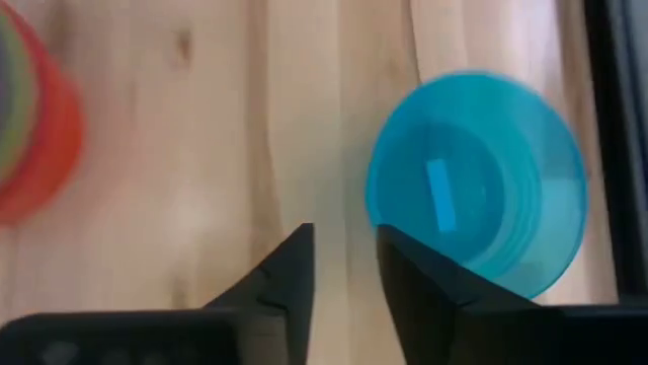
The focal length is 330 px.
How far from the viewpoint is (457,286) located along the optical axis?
2.66 inches

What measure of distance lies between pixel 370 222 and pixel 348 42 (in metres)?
0.12

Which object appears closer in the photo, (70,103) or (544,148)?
(70,103)

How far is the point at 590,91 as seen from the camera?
0.25m

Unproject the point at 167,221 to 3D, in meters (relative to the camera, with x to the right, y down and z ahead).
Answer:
(-0.089, 0.021, 0.188)

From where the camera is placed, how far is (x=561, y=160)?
0.20 m

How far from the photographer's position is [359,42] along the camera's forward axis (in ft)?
0.74

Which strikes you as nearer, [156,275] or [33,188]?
[33,188]

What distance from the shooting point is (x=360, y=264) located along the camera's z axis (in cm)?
20.4

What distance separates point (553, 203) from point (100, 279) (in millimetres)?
265

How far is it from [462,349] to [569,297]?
22.6 centimetres

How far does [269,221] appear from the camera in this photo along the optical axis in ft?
0.65

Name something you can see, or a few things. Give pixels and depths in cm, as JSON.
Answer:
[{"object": "lone blue bowl", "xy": [476, 193], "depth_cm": 22.0}]

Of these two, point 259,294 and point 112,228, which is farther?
point 112,228

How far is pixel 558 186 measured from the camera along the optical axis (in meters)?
0.20

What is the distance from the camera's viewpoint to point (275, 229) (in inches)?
7.81

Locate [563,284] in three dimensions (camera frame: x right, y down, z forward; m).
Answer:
(0.165, 0.069, 0.225)

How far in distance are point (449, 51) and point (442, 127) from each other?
0.221 feet
